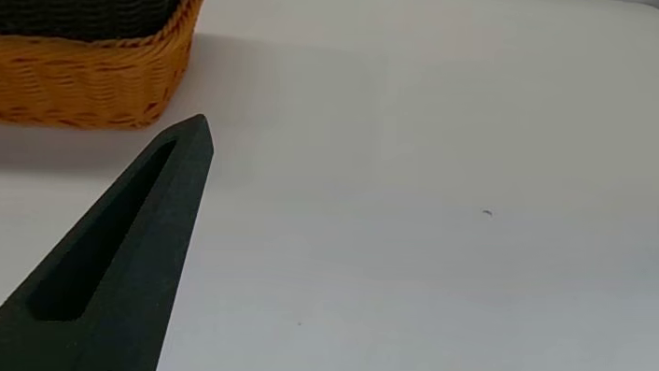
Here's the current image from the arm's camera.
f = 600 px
Prompt: quick check: pixel (212, 53) or pixel (259, 312) closer to cam?
Response: pixel (259, 312)

Prompt: Compute the norm of the vector from pixel (182, 335) to pixel (251, 258). (Unit: inches)
Response: 2.2

Prompt: Pixel (72, 67) or pixel (270, 89): which one is farther away from the camera?
Response: pixel (270, 89)

Prompt: How far does the camera sit from pixel (251, 258) in inches?
Response: 13.1

Prompt: Measure pixel (212, 53) to pixel (551, 109), straight line. (Unit: inches)
Response: 10.6

Prompt: pixel (182, 335) or pixel (551, 109) nearer to camera
Response: pixel (182, 335)

Prompt: Tell me the distance between pixel (259, 312) and pixel (270, 89). (Unit: inches)
Response: 7.8

